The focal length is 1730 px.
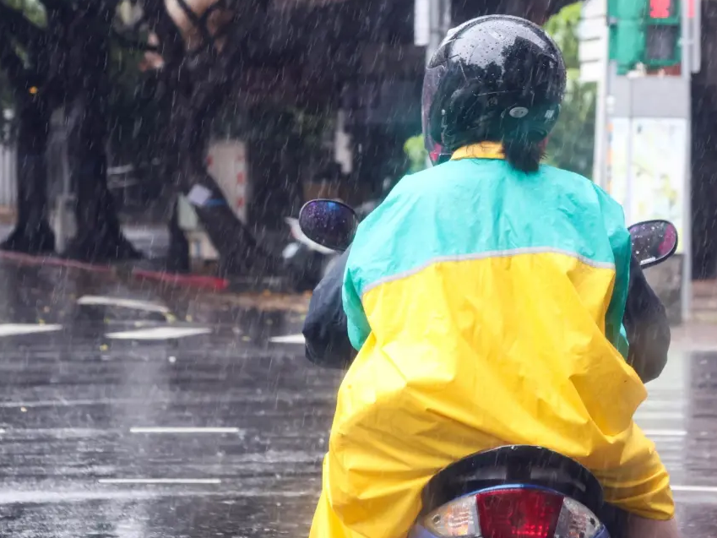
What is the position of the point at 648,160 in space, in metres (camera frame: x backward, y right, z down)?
(-18.12, 3.04, -1.14)

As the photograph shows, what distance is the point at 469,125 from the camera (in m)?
3.55

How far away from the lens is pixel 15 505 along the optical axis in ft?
26.6

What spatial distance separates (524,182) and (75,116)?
1127 inches

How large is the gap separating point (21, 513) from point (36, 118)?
87.0 feet

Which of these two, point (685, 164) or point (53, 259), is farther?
point (53, 259)

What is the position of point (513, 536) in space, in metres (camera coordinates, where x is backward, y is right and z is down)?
(-3.12, 0.28, 0.48)

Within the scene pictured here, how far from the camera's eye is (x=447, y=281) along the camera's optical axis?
3275mm

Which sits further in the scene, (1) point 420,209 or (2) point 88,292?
(2) point 88,292

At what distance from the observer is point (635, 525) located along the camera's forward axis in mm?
3524

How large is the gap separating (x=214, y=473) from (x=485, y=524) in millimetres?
5903

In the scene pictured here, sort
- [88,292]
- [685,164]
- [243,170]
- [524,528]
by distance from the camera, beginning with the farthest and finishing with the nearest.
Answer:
1. [243,170]
2. [88,292]
3. [685,164]
4. [524,528]

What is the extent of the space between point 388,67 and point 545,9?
23.1ft

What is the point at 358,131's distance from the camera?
32391 millimetres

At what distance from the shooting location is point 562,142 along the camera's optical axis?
19.1m

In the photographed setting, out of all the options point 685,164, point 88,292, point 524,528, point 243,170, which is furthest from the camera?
point 243,170

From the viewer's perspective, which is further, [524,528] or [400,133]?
[400,133]

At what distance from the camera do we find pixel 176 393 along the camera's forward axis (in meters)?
12.3

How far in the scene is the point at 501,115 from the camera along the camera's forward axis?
3.53 m

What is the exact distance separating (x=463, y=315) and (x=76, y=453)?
6.77 m

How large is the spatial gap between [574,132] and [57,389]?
8163 millimetres

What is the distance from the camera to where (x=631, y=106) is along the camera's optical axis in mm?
17921

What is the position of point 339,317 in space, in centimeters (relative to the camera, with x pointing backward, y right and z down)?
(-367, -4, 10)
